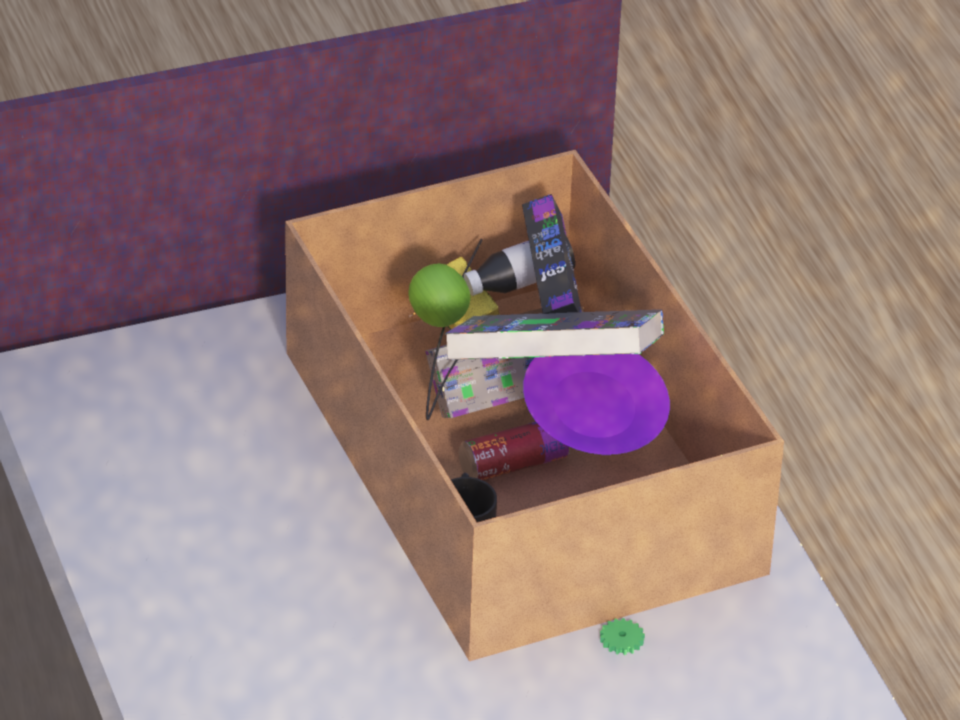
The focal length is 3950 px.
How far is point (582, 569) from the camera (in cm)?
467.7
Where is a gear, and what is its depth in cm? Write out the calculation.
Position in the image: (622, 636)
Edge pixels: (600, 636), (644, 636)
Size in pixels = 644 - 600 = 44 px
Physical size ≈ 5.3 cm
Distance = focal length * physical size / size in pixels = 3950 * 5.3 / 44 = 475.8 cm
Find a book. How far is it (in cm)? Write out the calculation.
Position in the image: (555, 334)
Edge pixels: (447, 338), (663, 330)
Size in pixels = sqrt((663 - 447)^2 + (338 - 330)^2) = 216 px
Physical size ≈ 27.5 cm
Distance = focal length * physical size / size in pixels = 3950 * 27.5 / 216 = 502.9 cm
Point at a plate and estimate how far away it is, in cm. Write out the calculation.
Position in the image: (597, 401)
Edge pixels: (527, 404), (668, 404)
Size in pixels = 668 - 527 = 141 px
Physical size ≈ 17.6 cm
Distance = focal length * physical size / size in pixels = 3950 * 17.6 / 141 = 493.0 cm
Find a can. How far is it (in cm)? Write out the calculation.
Position in the image: (509, 451)
Edge pixels: (461, 463), (554, 438)
Size in pixels = sqrt((554 - 461)^2 + (463 - 438)^2) = 96 px
Physical size ≈ 12.0 cm
Distance = focal length * physical size / size in pixels = 3950 * 12.0 / 96 = 493.8 cm
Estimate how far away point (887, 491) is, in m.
5.850
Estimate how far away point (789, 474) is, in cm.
587.3
